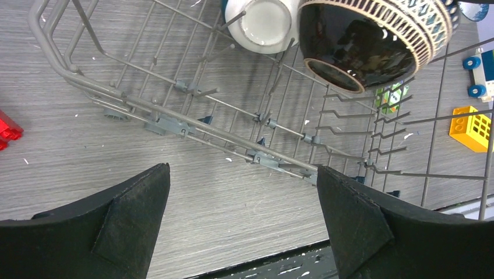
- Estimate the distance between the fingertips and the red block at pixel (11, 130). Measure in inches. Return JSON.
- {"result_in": 10.4}
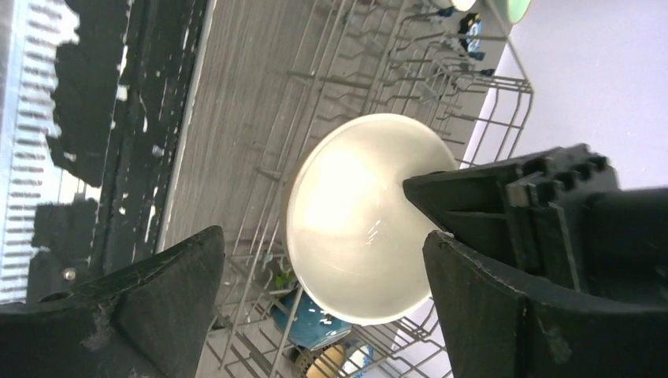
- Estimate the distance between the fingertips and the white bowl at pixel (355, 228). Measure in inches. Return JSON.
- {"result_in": 3.3}
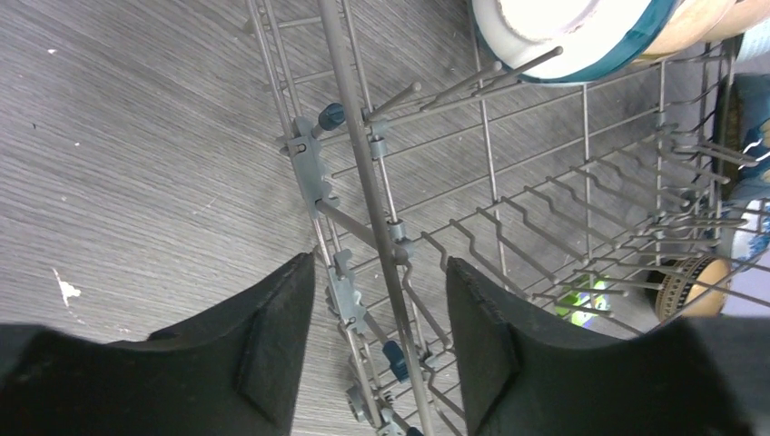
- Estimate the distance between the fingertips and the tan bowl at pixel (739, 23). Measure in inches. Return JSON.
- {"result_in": 13.5}
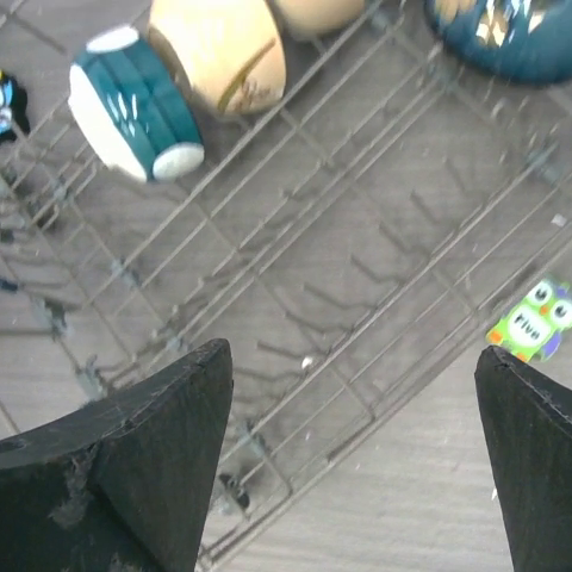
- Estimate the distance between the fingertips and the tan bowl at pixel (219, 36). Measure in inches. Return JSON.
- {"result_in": 11.6}
